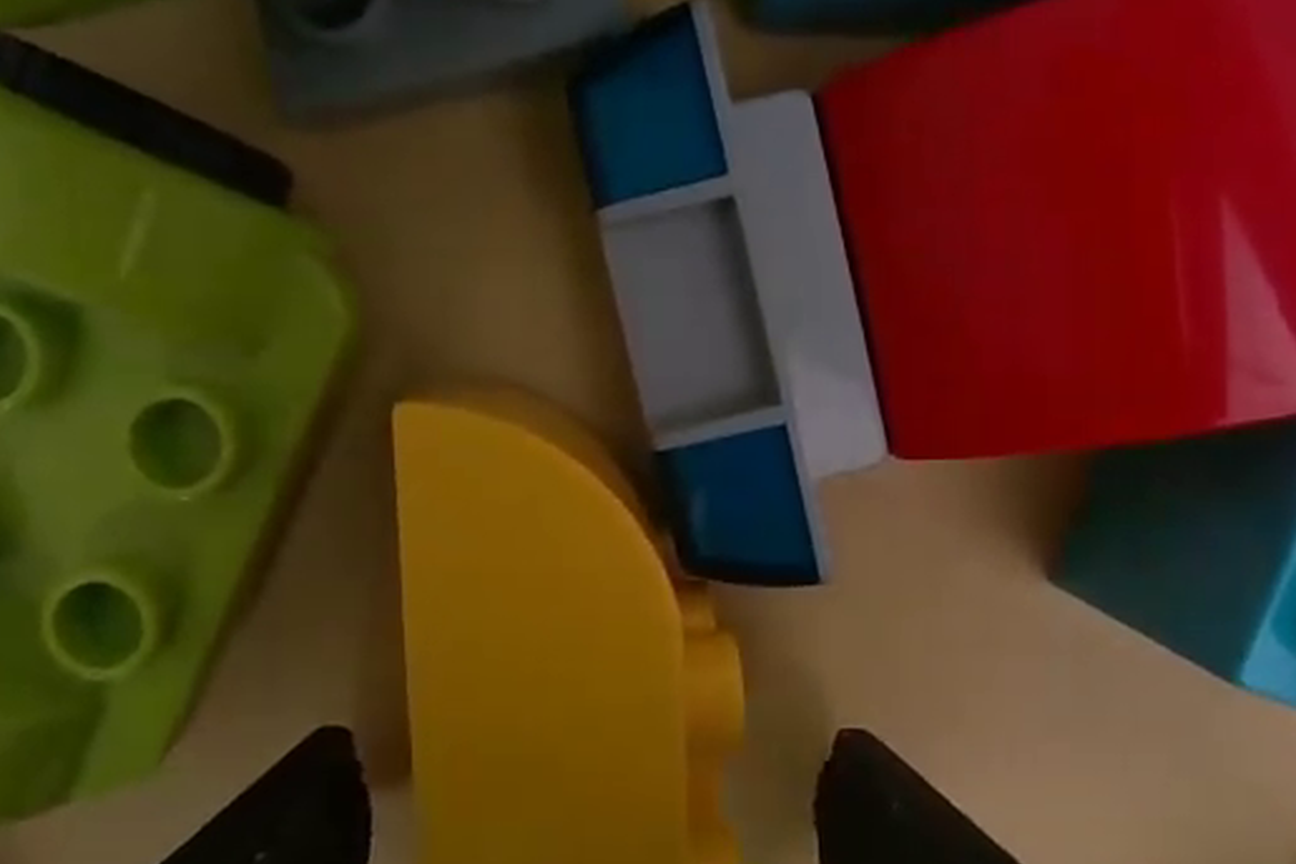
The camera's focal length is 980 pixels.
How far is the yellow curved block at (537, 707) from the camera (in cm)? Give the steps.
True size ~ 2.4 cm
Endpoints: (409, 714), (745, 696)
Size in the image = sqrt((745 - 409)**2 + (714 - 696)**2) = 336 px
Distance = focal length * true size / size in the image = 980 * 2.4 / 336 = 7.0 cm
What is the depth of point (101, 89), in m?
0.072
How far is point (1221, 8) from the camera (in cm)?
6.6
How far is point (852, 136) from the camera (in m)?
0.079
